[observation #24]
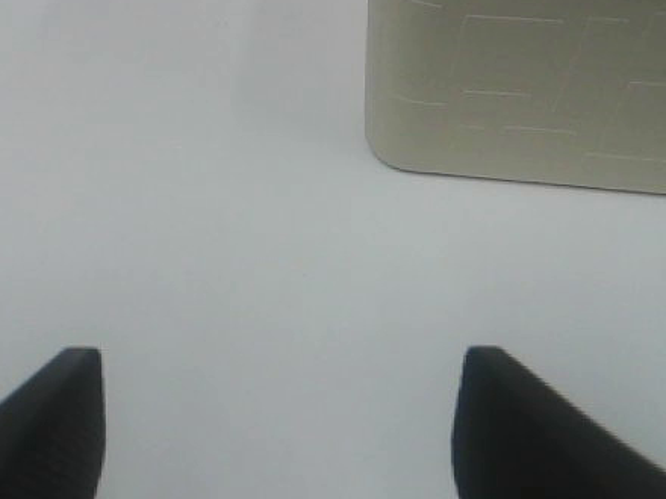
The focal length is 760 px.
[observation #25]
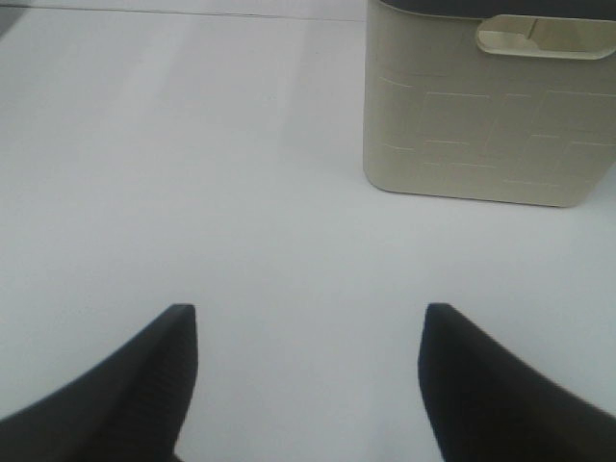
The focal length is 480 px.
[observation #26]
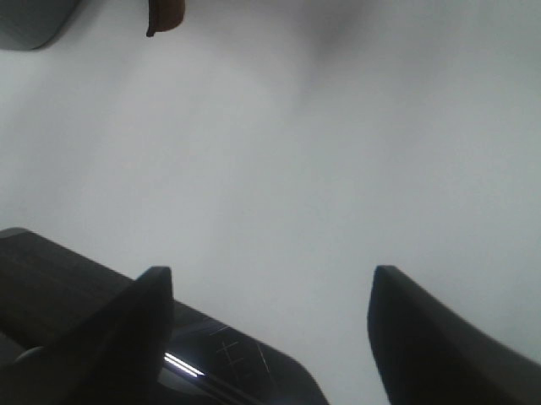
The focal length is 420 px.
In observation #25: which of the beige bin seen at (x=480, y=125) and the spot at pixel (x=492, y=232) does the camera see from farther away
The spot at pixel (x=492, y=232).

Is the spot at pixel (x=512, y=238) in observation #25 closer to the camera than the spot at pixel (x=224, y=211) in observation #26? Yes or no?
No.

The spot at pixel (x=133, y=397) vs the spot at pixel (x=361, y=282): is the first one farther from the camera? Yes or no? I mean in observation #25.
No.

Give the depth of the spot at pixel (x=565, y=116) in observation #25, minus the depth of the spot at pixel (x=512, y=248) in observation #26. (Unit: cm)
7.9 cm.

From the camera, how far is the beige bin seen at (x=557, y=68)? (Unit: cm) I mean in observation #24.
39.7 cm.

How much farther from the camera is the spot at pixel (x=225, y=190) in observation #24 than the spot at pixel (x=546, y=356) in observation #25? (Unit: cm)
9.6 cm.

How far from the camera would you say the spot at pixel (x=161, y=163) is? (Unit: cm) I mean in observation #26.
39.7 cm.

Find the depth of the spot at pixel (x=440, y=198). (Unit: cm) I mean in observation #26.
31.7 cm.

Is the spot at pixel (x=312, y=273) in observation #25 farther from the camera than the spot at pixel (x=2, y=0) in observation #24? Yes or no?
No.

